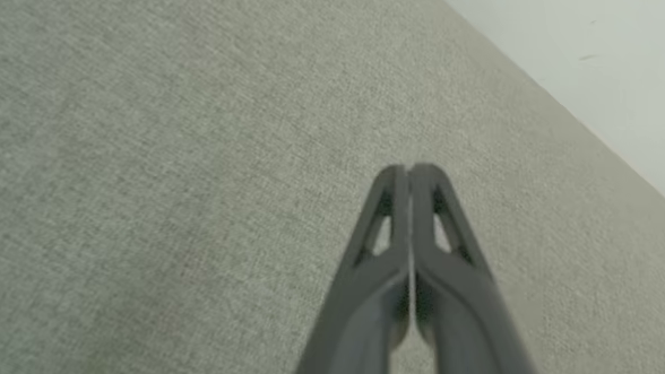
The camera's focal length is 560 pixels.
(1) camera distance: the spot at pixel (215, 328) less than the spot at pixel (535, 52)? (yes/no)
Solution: yes
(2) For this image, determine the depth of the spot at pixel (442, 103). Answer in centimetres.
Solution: 28.7
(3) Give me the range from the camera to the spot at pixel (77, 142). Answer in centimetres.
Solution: 16.2
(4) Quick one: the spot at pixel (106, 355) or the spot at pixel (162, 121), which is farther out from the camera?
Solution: spot at pixel (162, 121)
